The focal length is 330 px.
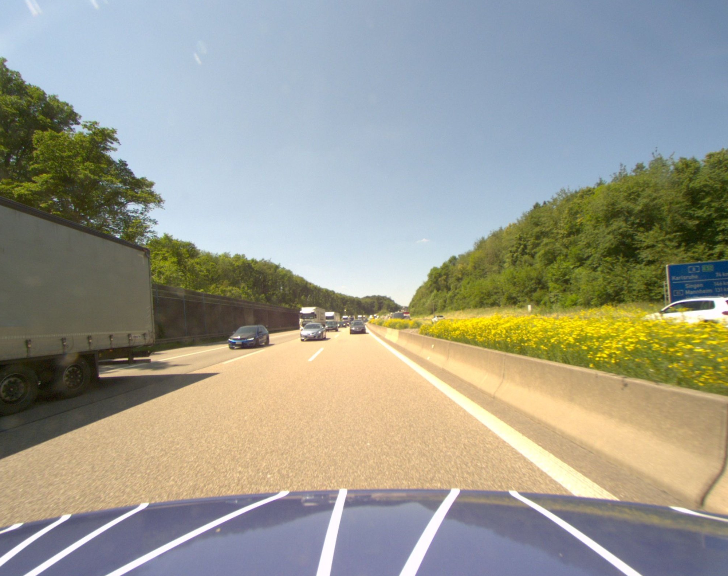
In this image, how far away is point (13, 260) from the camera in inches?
234

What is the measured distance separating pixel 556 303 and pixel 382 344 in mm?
40273

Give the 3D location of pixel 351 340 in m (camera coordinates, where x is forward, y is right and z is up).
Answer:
(26.40, -1.13, -4.29)

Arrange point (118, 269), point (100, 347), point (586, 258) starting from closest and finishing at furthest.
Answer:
point (100, 347), point (118, 269), point (586, 258)

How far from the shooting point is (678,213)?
40.3 metres

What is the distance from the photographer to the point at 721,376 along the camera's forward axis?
3099 millimetres

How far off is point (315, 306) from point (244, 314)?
14404 mm

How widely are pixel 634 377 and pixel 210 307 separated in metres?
35.6

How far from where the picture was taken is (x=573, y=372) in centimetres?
461

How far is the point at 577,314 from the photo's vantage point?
3812 cm

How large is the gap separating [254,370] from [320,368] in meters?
2.30

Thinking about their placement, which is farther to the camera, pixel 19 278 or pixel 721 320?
pixel 721 320

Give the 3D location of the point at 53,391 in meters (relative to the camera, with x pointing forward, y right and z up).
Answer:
(6.46, -6.64, -2.19)

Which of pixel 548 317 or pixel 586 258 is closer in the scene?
pixel 548 317

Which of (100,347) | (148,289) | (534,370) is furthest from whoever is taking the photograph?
(148,289)

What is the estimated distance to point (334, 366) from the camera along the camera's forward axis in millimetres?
11840

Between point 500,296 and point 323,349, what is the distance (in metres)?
61.6

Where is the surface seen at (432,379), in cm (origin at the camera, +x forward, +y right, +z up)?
(880, 179, -247)

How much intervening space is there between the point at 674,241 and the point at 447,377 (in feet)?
140

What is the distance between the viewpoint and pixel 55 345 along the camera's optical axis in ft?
21.6

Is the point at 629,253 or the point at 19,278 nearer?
the point at 19,278

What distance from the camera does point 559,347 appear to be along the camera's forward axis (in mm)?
5302

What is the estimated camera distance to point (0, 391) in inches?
211
